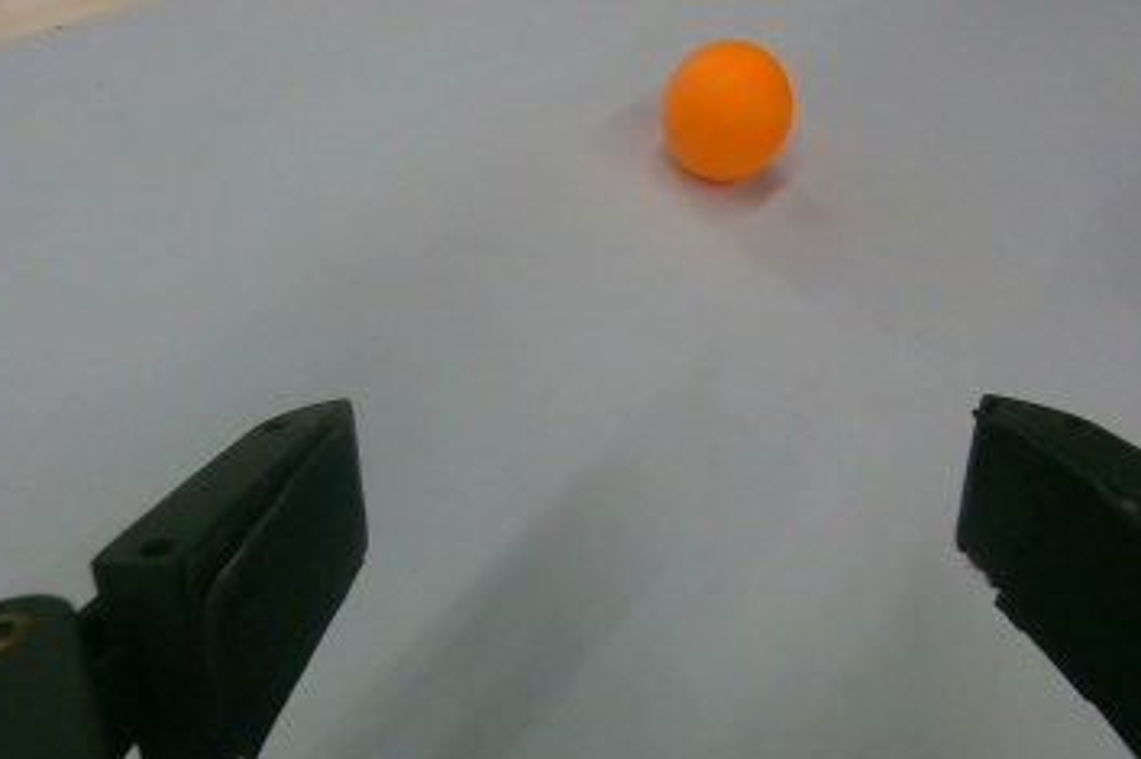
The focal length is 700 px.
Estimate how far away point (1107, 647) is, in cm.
6.4
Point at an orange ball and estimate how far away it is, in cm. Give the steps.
Location: (725, 95)
Opposite edges: (681, 65), (770, 154)
Size in the image = √((770 − 681)² + (154 − 65)²) = 126 px
True size ≈ 3.7 cm
Distance = focal length × true size ÷ size in the image = 700 × 3.7 ÷ 126 = 20.6 cm
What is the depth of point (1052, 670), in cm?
15.0
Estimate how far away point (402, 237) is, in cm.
19.7
